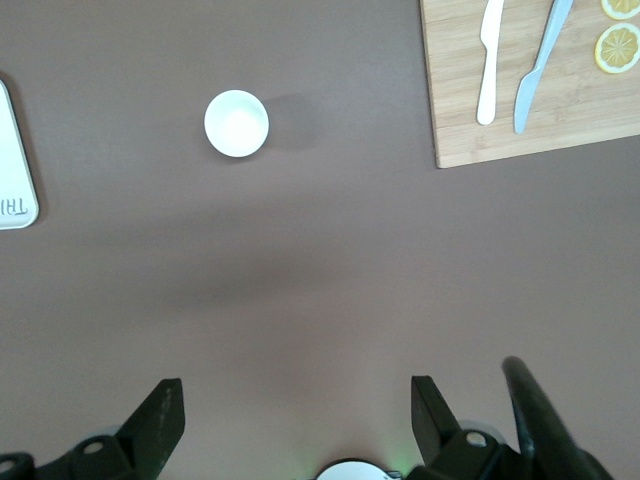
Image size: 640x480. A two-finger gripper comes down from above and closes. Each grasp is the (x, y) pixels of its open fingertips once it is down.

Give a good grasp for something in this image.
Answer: [[236, 160], [247, 88]]

